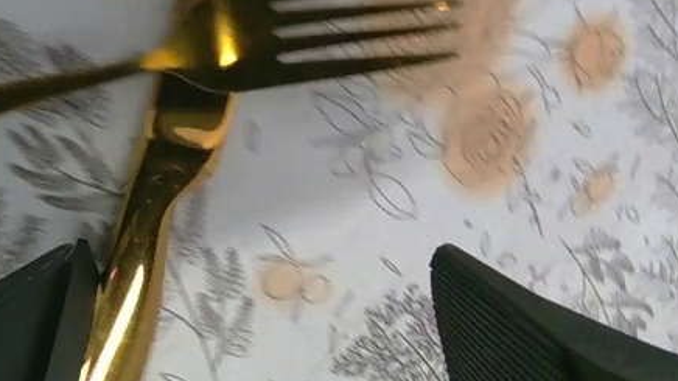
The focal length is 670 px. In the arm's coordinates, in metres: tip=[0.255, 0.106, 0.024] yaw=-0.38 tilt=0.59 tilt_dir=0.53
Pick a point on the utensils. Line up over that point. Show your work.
Utensils: at (153, 207)
Where the gripper would land: (234, 220)
Offset right in the image ~ -0.019 m
Offset up in the image ~ 0.007 m
Image right, in the arm's axes = (cos(yaw), sin(yaw)) = (cos(-0.38), sin(-0.38)) = (0.929, -0.371)
Image up, in the arm's axes = (-sin(yaw), cos(yaw)) = (0.371, 0.929)
Move = offset right * image right + offset up * image up = -0.019 * (0.929, -0.371) + 0.007 * (0.371, 0.929) = (-0.015, 0.014) m
Target = tip + move = (0.255, 0.106) + (-0.015, 0.014) = (0.240, 0.120) m
Distance to move = sqrt((-0.015)**2 + 0.014**2) = 0.021 m
Lined up already (within 0.02 m)? 0.021 >= 0.02, so no
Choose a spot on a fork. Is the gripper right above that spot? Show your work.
Fork: at (234, 36)
Where the gripper would land: (234, 220)
Offset right in the image ~ 0.001 m
Offset up in the image ~ 0.044 m
Image right, in the arm's axes = (cos(yaw), sin(yaw)) = (cos(-0.38), sin(-0.38)) = (0.929, -0.371)
Image up, in the arm's axes = (-sin(yaw), cos(yaw)) = (0.371, 0.929)
Move = offset right * image right + offset up * image up = 0.001 * (0.929, -0.371) + 0.044 * (0.371, 0.929) = (0.017, 0.041) m
Target = tip + move = (0.255, 0.106) + (0.017, 0.041) = (0.272, 0.147) m
Distance to move = sqrt(0.017**2 + 0.041**2) = 0.044 m
Lined up (within 0.02 m)? 0.044 >= 0.02, so no
